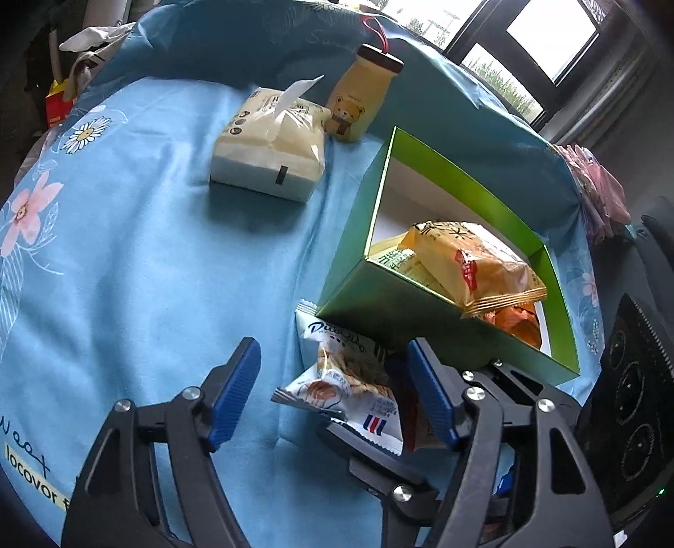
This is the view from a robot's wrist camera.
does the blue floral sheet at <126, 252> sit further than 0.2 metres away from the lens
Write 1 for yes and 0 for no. 0
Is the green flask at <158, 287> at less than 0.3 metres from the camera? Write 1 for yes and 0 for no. not in view
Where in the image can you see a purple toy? can't see any purple toy
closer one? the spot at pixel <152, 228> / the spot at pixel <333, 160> spot at pixel <152, 228>
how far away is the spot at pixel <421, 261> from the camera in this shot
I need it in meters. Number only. 0.161
